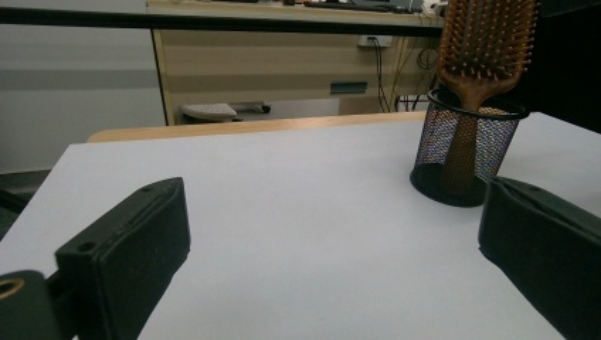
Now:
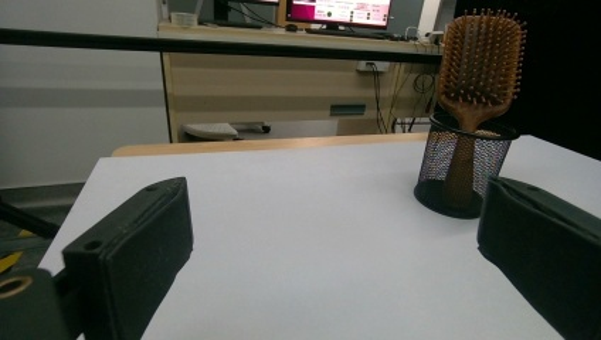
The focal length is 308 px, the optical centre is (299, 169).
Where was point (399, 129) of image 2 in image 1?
[402, 107]
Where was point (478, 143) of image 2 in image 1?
[481, 123]
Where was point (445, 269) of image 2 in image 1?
[440, 266]
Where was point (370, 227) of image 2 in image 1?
[359, 218]
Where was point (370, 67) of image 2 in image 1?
[372, 42]
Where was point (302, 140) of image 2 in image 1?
[294, 121]
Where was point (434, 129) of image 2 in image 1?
[433, 108]
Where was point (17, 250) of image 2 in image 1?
hidden
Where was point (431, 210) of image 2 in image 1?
[428, 197]
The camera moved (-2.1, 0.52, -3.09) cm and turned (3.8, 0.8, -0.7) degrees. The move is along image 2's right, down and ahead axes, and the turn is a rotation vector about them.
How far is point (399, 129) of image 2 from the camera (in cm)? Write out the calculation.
In image 1: (402, 107)
Lens distortion: small
With the camera's turn undone = (402, 107) rotated by (-3.8, -0.8, 0.7) degrees = (397, 129)
Disparity in x = 397 - 399 = -2 px, too small to triangulate
Depth ≈ 183.6 cm
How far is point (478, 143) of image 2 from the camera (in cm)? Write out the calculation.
In image 1: (481, 123)
Lens distortion: small
With the camera's turn undone = (481, 123) rotated by (-3.8, -0.8, 0.7) degrees = (474, 146)
Disparity in x = 474 - 478 = -4 px, too small to triangulate
Depth ≈ 30.0 cm
